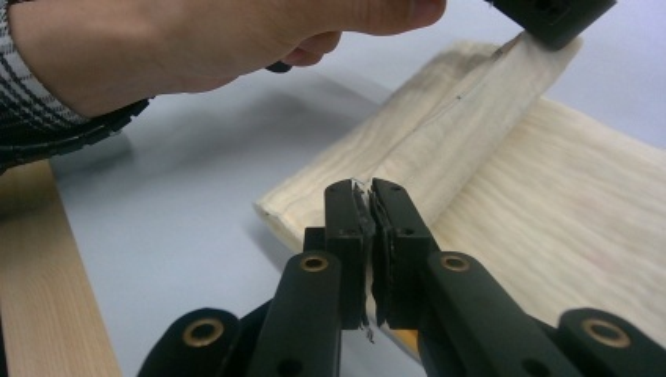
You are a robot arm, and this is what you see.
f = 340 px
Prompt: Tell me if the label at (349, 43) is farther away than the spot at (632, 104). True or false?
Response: No label visible.

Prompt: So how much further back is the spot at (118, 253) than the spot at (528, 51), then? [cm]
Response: 3.2 centimeters.

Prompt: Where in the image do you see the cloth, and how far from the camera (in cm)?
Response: (470, 126), 13.9 centimeters

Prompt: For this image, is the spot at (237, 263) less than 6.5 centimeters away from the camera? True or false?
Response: False.

